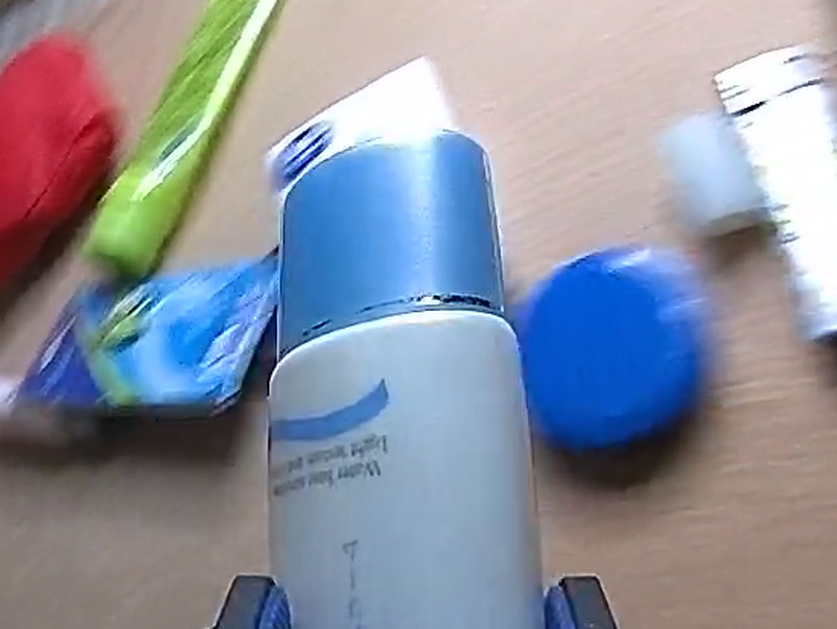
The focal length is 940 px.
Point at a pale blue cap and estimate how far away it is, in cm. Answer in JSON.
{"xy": [385, 230], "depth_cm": 13.2}
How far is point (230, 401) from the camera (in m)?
0.275
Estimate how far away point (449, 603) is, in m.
0.115
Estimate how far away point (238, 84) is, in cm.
35.1
